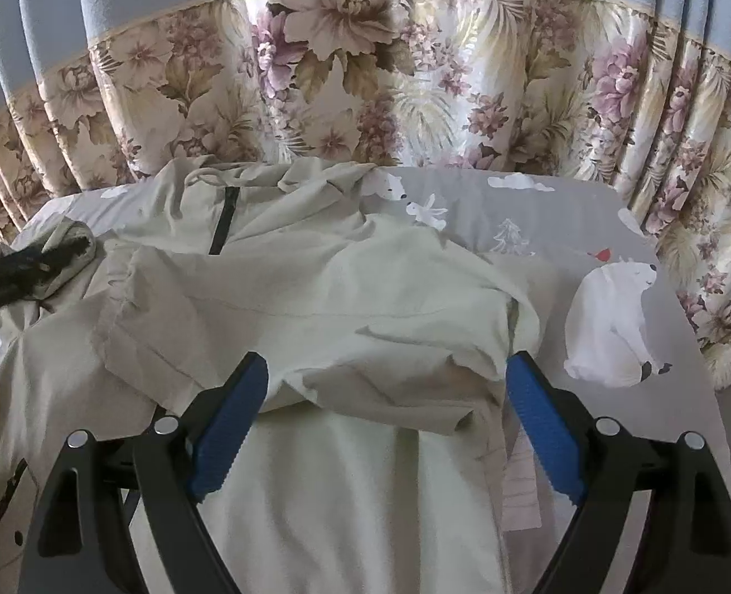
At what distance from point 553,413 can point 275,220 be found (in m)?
0.272

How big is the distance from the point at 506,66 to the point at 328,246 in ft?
0.946

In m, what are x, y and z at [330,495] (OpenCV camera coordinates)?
(-0.022, 0.116, 0.177)

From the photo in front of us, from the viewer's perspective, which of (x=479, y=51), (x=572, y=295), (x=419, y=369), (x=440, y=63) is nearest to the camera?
(x=419, y=369)

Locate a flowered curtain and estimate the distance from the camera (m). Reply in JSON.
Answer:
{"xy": [383, 76], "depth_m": 0.411}

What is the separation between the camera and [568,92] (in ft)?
1.213

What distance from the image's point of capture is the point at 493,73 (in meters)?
0.309

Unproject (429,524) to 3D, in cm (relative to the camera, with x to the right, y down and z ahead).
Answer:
(3.3, 12.9, 16.1)

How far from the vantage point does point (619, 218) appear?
12.03 inches

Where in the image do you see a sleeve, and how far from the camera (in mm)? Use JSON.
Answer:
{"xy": [383, 348], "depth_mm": 154}

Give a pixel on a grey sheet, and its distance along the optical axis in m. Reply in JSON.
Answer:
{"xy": [551, 220], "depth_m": 0.308}

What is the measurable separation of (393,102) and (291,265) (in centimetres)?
32.4

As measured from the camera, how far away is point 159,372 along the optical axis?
0.193 metres

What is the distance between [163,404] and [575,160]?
53.7cm

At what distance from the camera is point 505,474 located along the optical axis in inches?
6.83

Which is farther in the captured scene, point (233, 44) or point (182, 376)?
point (233, 44)

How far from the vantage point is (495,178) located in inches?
14.14

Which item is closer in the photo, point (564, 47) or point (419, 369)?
point (419, 369)

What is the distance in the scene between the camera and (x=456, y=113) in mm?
377

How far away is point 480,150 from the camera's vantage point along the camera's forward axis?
39.2cm
